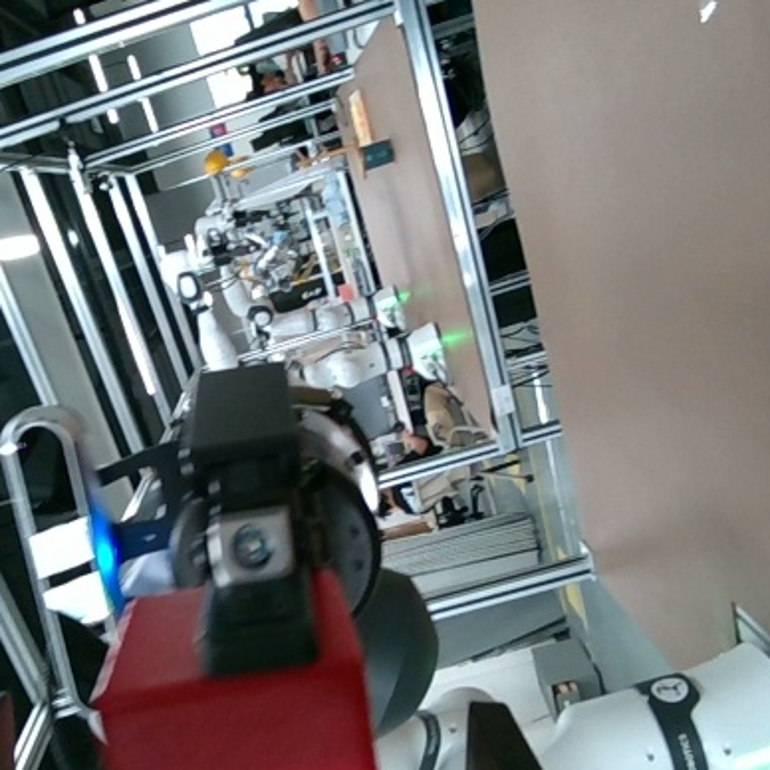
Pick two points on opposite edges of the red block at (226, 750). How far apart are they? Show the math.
Real size ≈ 6.6 cm
Opposite edges: (105, 768), (370, 730)
Apparent size = sqrt((370 - 105)^2 + (768 - 730)^2) = 268 px
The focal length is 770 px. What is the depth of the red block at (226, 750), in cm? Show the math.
Depth = focal length * real size / apparent size = 770 * 6.6 / 268 = 19.0 cm
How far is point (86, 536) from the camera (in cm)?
32.2
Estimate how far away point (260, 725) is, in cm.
18.6
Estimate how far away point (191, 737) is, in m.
0.19
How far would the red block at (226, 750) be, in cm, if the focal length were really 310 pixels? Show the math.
Depth = focal length * real size / apparent size = 310 * 6.6 / 268 = 7.6 cm
